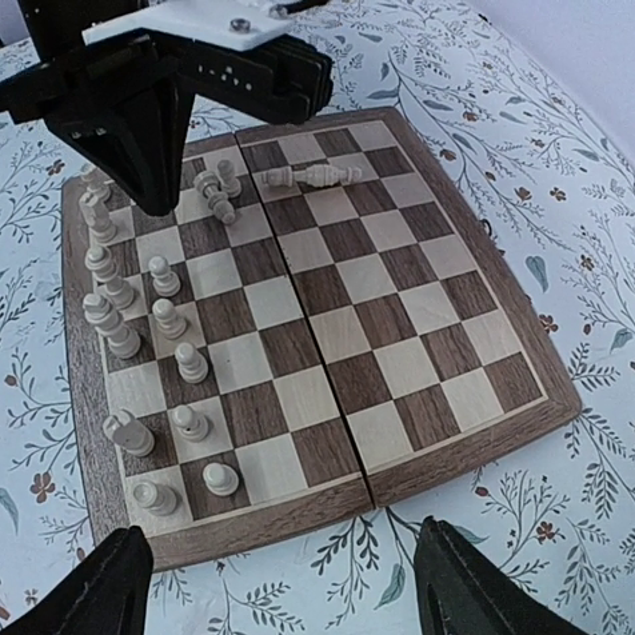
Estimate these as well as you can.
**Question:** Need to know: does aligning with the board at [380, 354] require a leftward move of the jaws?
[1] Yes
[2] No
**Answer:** [2]

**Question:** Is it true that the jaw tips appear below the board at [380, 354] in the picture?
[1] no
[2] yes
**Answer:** [2]

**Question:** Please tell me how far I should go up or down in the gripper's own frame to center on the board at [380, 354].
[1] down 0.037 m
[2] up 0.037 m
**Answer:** [1]

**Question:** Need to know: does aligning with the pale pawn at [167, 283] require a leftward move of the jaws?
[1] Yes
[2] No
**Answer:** [1]

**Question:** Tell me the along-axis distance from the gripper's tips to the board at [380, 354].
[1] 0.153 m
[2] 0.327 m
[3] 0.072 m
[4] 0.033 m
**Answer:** [1]

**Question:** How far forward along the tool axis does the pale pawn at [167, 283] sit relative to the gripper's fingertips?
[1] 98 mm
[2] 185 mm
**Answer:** [2]

